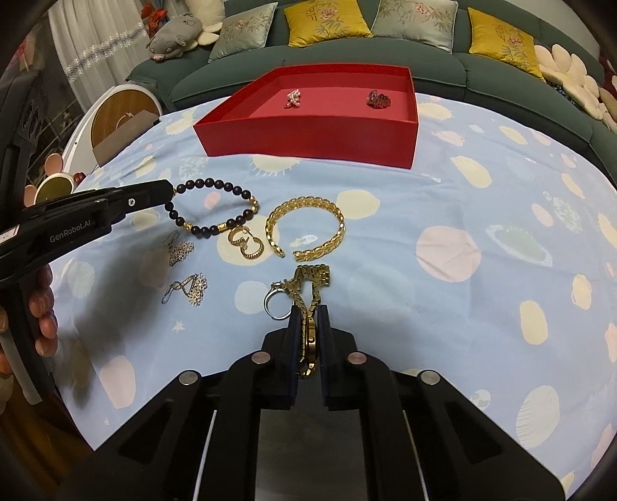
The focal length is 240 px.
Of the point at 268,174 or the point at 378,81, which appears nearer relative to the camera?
the point at 268,174

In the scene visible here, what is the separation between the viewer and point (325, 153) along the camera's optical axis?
0.706 ft

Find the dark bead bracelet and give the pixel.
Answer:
(216, 208)

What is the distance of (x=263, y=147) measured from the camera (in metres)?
0.23

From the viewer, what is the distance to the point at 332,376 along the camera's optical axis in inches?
2.88

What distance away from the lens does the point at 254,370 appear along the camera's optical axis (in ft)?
0.23

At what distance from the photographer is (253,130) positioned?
0.701 ft

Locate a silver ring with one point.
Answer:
(275, 302)

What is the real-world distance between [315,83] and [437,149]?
27.2 centimetres

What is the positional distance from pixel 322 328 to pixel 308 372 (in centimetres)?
3.6

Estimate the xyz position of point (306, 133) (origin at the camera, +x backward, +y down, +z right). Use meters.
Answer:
(-0.202, -0.108, -0.002)

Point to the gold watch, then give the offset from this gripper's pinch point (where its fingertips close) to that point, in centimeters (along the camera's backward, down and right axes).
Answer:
(308, 285), offset (-1.9, -1.4, -0.1)

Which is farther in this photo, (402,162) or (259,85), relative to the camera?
(259,85)

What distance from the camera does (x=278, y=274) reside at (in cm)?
15.9

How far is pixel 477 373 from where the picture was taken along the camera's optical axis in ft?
0.32

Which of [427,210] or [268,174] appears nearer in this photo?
[427,210]

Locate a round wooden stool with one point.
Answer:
(119,115)

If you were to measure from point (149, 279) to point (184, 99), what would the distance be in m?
1.25

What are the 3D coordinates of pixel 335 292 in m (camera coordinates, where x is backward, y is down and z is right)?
(-0.145, 0.026, 0.017)

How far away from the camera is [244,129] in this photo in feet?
0.71

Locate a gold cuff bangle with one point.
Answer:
(306,227)

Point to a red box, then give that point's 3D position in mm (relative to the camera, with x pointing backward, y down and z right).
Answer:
(308, 138), at (-207, -105, 0)

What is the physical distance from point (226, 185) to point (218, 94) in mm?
1041
